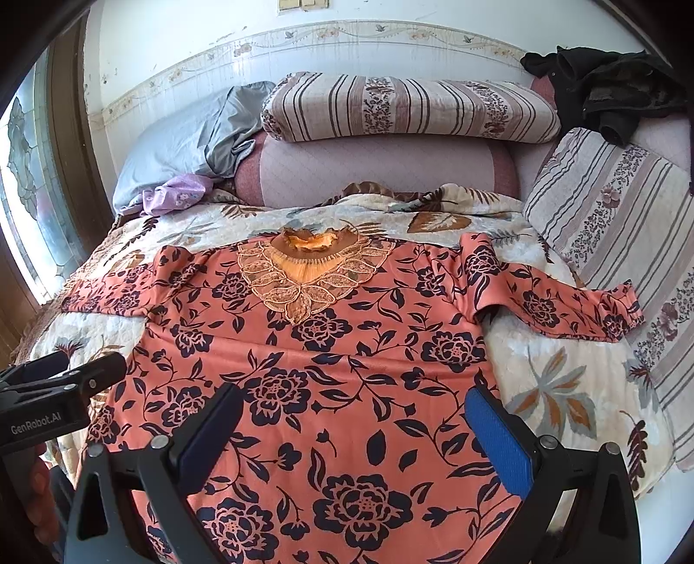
[request] If I'm looking through this camera, how far away is the surface at (x=158, y=137)? Write numbers in words.
[reply] Six hundred nine millimetres
[request] Q: distance between the surface at (x=246, y=162) and the surface at (x=134, y=233)? Write numbers in words.
[reply] Four hundred millimetres
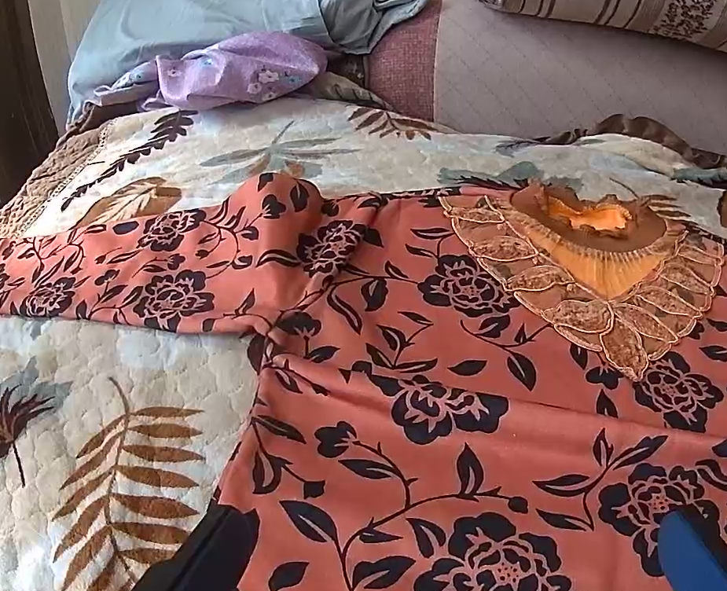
[request] If I'm looking through this camera, how far away is the surface at (x=242, y=547)? Write numbers in words.
[reply] Ninety-three millimetres
[request] Q: distance between the surface at (x=242, y=547) and the surface at (x=77, y=204)? Write numbers in words.
[reply] Five hundred fifty-eight millimetres
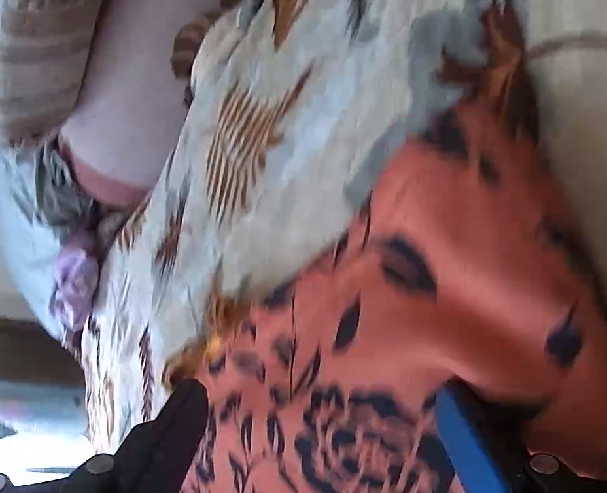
[request] If I'm looking through this camera, how far away is the surface at (x=415, y=223)? Write numbers in words.
[reply] One hundred twenty-seven millimetres
[request] Q: distance between the surface at (x=103, y=261) and the surface at (x=415, y=223)? Write numbers in words.
[reply] Seven hundred four millimetres
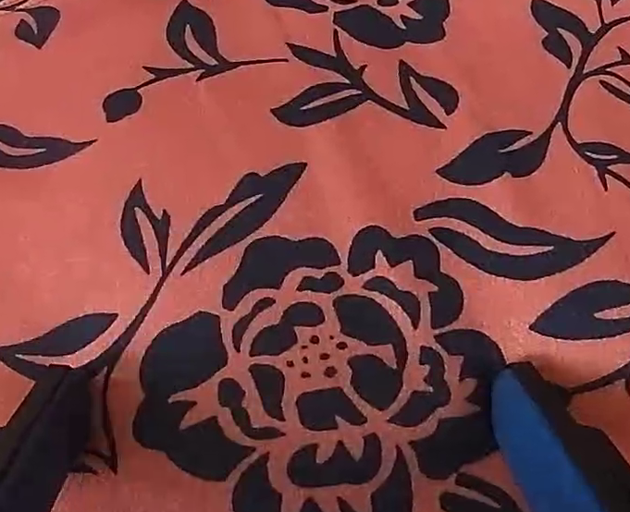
[request] If I'm looking through this camera, how far away is the surface at (x=357, y=357)? Write numbers in words.
[reply] One hundred seven millimetres
[request] Q: distance between the surface at (x=309, y=198) and the surface at (x=349, y=362)? Write numbers in words.
[reply] Thirty-nine millimetres
